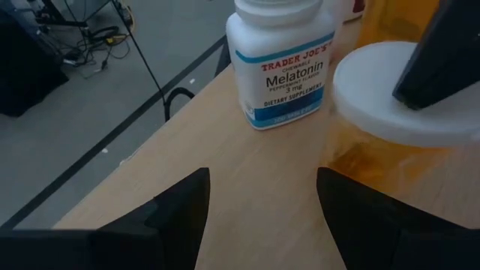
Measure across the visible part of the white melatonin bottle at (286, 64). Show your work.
Physical size ≈ 4.8 cm
Edges: (232, 64), (328, 64)
Size in pixels = 328 - 232 = 96 px
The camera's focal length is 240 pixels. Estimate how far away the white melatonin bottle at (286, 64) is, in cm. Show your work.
Depth = focal length × physical size / size in pixels = 240 × 4.8 / 96 = 12.0 cm
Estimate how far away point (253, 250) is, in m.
0.101
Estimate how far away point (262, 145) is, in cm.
13.1
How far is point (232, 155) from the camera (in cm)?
13.0
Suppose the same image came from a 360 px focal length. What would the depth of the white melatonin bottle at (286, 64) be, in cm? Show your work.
Depth = focal length × physical size / size in pixels = 360 × 4.8 / 96 = 18.0 cm
